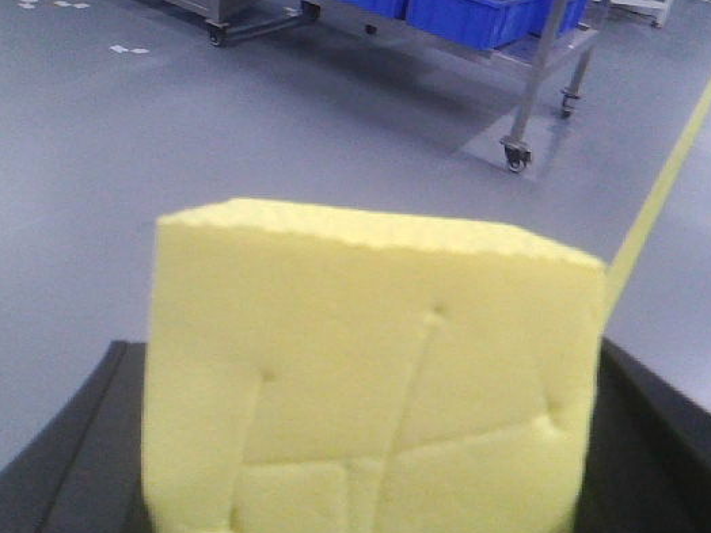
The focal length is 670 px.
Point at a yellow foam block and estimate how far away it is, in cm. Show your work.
Pixel: (372, 360)
Edge pixels: (145, 369), (594, 403)
Size in the image = √((594 - 145)² + (403 - 369)²) = 450 px
Physical size ≈ 5.8 cm
Depth = focal length × physical size / size in the image = 670 × 5.8 / 450 = 8.6 cm
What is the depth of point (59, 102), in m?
2.309
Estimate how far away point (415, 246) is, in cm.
8.0
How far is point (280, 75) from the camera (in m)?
2.785
